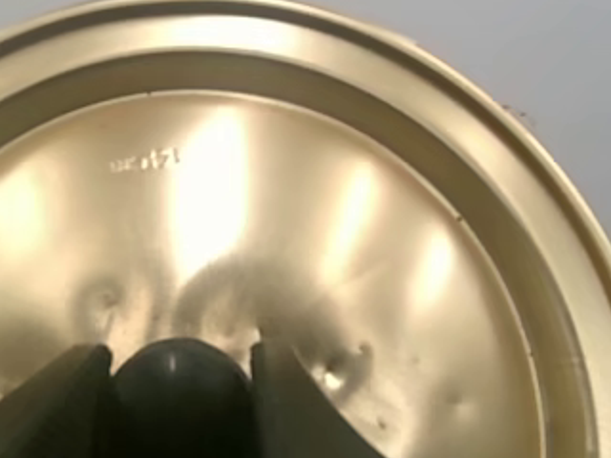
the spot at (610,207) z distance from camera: 381 mm
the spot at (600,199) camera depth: 380 mm
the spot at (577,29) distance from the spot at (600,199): 85 mm
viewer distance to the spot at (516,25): 364 mm
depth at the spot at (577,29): 366 mm
